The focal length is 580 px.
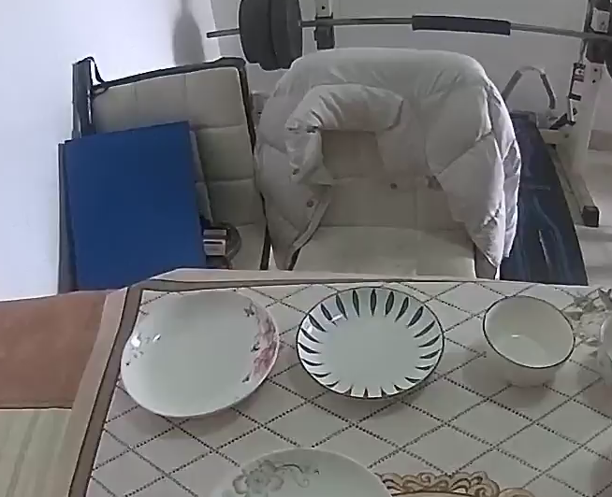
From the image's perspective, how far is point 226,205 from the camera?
1364mm

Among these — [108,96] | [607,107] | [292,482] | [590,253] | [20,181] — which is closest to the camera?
[292,482]

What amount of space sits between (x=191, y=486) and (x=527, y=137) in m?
1.871

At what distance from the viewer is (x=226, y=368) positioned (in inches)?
26.74

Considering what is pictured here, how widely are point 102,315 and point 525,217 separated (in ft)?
4.537

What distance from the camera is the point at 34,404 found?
0.669 metres

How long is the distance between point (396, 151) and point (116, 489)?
0.882 meters

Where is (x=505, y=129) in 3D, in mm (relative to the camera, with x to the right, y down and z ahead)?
(404, -265, 1132)

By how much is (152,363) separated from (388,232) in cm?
73.6

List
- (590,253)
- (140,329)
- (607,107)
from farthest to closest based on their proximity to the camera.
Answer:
(607,107) → (590,253) → (140,329)

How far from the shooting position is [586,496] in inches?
19.61

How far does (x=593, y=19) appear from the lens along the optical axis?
1727 mm

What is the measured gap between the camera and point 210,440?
0.601 meters

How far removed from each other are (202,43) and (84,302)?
156.7 centimetres

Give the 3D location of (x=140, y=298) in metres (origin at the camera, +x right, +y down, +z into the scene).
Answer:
(-0.234, 0.064, 0.792)

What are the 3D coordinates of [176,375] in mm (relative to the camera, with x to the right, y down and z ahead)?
(-160, 151, 679)

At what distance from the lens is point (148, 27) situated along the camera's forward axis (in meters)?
1.610

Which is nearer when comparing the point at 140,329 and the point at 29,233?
the point at 140,329

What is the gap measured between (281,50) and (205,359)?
1367 millimetres

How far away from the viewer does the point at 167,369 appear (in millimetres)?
689

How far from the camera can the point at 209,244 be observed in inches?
50.14

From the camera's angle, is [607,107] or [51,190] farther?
[607,107]

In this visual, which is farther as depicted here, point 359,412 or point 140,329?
point 140,329
